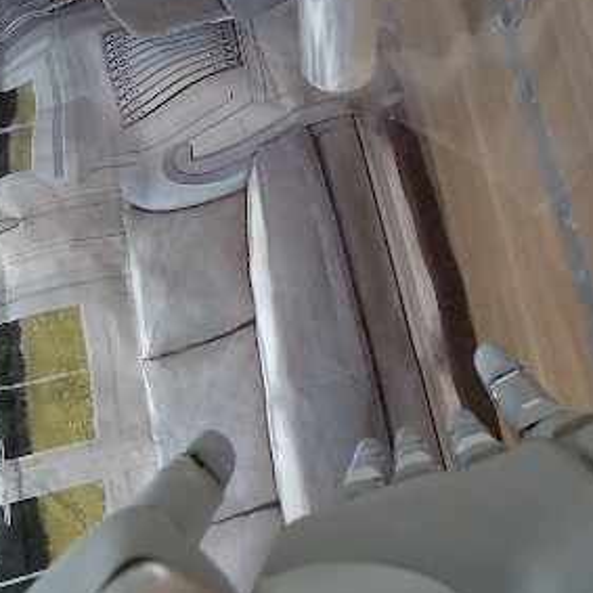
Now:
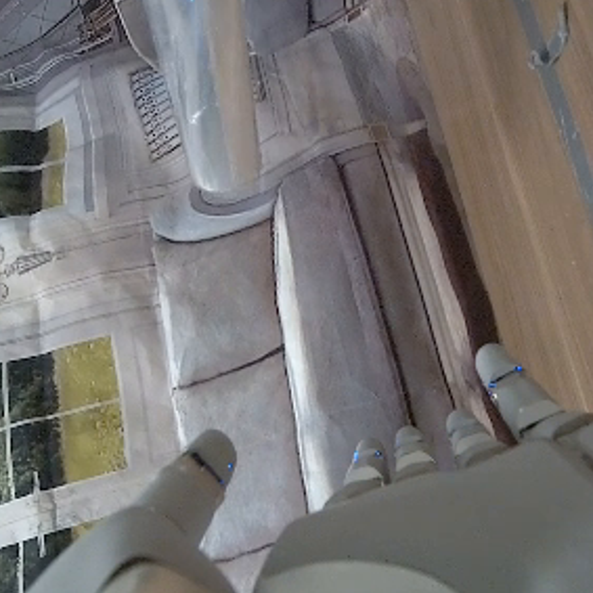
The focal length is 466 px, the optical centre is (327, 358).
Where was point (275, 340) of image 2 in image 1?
[247, 313]
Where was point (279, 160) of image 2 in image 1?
[254, 129]
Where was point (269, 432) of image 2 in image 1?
[239, 405]
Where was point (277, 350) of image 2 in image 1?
[249, 323]
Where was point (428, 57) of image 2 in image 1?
[406, 27]
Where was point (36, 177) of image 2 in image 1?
[4, 139]
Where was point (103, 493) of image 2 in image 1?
[70, 463]
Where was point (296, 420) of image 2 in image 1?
[266, 392]
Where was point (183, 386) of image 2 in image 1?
[153, 357]
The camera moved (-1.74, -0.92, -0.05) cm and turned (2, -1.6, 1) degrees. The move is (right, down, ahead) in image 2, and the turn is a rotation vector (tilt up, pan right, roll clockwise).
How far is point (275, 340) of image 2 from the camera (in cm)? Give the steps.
Same point in image 1: (247, 313)
Lens distortion: small
Corrected for the turn = (247, 313) rotated by (-2, 1.6, -1) degrees = (260, 331)
Shift in x = 260 - 275 = -15 px
Pixels from centre = 260 - 327 = -67 px
Depth = (focal length * move right - pixels from centre * move ahead) / shift = (466 * (-1.74) - (-67) * (-0.05)) / (-15) = (-810.84 - 3.35) / (-15) = -814.19 / (-15) = 54.3 cm
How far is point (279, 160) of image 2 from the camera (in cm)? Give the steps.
Same point in image 1: (254, 129)
Lens distortion: small, but non-square pixels can throw off triangulation
Estimated depth ≈ 58.5 cm
